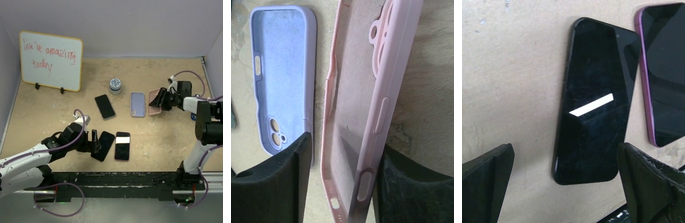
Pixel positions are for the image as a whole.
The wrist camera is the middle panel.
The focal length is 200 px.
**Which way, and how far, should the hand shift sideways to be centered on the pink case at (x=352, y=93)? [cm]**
0.9 cm right.

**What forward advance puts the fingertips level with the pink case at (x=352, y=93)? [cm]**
Approx. 1.4 cm.

